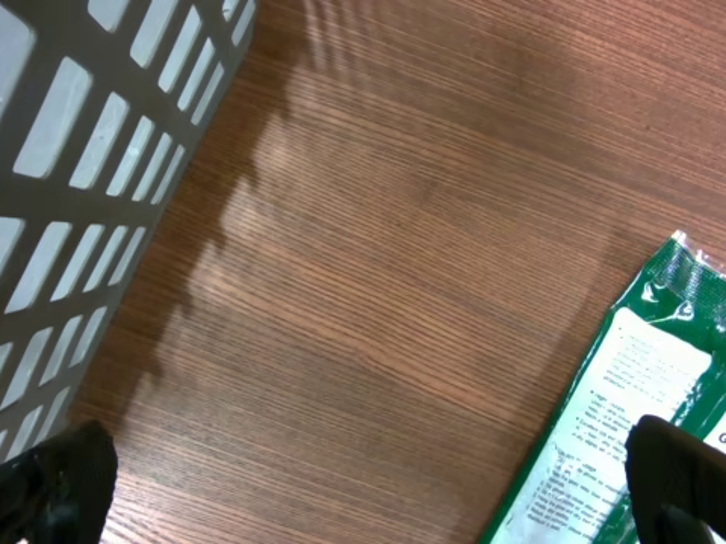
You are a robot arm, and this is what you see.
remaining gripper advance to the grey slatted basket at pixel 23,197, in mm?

33

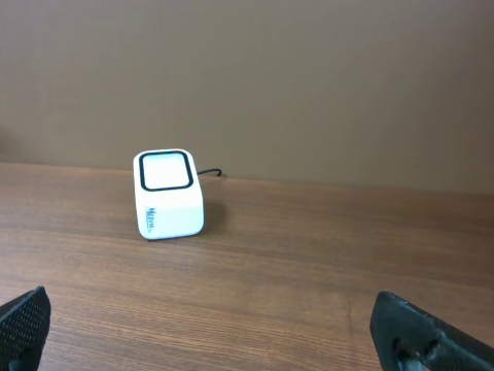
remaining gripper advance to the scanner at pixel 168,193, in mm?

328

